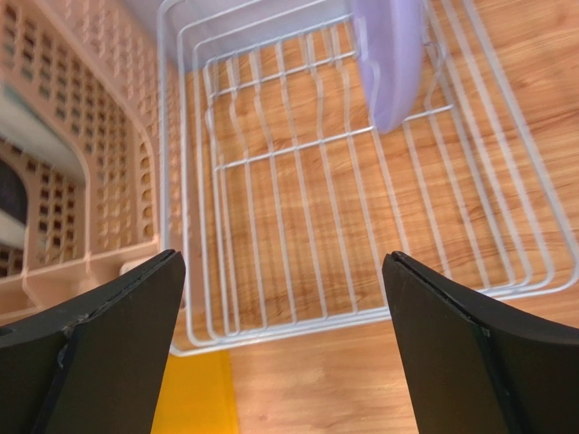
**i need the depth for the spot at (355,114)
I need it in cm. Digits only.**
45.2

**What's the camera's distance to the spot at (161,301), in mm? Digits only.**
126

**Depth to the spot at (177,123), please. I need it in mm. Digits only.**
489

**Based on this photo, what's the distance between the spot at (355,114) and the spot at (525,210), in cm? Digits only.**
20.3

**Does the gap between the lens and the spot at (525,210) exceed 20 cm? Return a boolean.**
true

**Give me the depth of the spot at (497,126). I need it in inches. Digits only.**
15.9

